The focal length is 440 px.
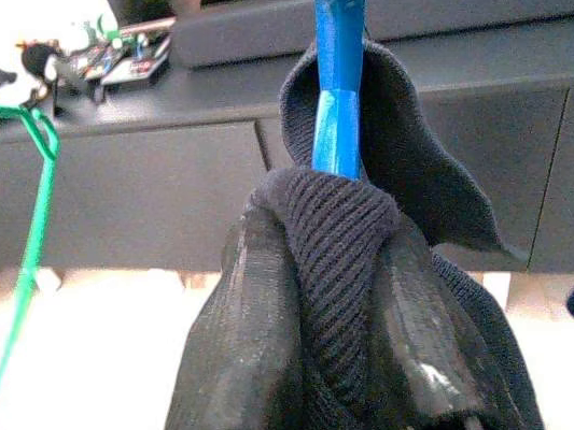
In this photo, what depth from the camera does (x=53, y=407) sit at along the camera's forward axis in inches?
39.36

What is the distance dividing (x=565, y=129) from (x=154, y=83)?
65.3 centimetres

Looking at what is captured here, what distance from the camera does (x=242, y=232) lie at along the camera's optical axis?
0.075 metres

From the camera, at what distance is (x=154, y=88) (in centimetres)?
77.2

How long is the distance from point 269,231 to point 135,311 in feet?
3.865

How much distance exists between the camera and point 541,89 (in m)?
0.510

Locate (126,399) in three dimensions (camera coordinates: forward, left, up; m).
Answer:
(0.973, 0.354, -0.407)

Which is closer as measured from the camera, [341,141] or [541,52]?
[341,141]

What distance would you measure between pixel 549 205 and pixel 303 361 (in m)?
0.672

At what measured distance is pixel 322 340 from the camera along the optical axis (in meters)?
0.066

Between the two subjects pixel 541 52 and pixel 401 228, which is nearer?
pixel 401 228

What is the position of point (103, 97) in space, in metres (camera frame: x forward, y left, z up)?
(0.790, 0.334, 0.215)

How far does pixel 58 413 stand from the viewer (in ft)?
3.231

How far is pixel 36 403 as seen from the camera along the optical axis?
3.340ft

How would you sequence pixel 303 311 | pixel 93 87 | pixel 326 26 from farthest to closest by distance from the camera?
pixel 93 87 → pixel 326 26 → pixel 303 311

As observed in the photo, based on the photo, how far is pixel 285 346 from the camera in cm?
5.6

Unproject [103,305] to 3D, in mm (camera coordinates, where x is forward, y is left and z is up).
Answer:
(1201, 500, -248)

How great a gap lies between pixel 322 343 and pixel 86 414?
3.577 ft

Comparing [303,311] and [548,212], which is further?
[548,212]

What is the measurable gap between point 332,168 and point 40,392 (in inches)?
47.14

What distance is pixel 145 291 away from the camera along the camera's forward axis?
1.200 metres

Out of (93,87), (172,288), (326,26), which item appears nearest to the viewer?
(326,26)
